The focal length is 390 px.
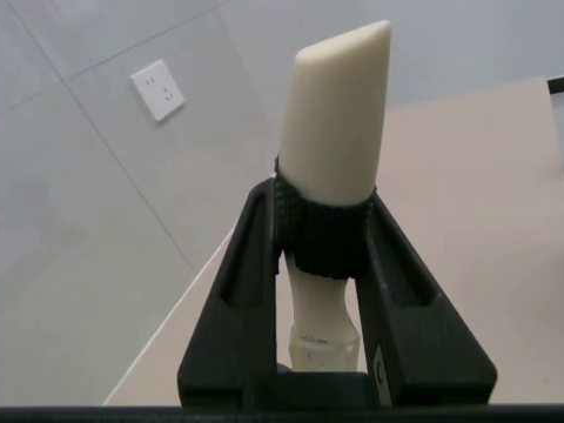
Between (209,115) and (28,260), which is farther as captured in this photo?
(209,115)

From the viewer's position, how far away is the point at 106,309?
0.597 meters

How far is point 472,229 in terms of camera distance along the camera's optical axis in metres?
0.573

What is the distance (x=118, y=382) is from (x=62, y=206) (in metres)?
0.285

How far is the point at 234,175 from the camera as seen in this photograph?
90.7 cm

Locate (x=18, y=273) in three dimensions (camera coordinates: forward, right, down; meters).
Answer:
(0.502, -0.347, 0.081)

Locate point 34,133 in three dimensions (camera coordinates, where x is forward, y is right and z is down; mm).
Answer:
(540, -348, -110)

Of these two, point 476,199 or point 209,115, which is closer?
point 476,199

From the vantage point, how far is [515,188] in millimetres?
615

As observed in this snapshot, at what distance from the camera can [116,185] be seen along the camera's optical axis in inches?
25.36

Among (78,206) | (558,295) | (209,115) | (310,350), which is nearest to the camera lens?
(310,350)

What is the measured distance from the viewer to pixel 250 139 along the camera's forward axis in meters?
0.975

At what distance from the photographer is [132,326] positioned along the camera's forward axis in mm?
629

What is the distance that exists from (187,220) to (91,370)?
313 mm

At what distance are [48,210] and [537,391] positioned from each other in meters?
0.627

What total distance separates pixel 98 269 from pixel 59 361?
5.42 inches

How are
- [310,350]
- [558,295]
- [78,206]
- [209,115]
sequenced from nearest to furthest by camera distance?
[310,350]
[558,295]
[78,206]
[209,115]

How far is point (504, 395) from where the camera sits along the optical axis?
358mm

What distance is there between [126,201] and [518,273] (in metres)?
0.598

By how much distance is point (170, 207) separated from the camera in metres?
0.734

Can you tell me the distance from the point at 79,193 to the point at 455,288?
1.835 feet

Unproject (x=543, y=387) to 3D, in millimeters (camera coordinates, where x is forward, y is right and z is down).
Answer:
(350, 246, 165)

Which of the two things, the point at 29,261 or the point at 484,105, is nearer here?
the point at 29,261
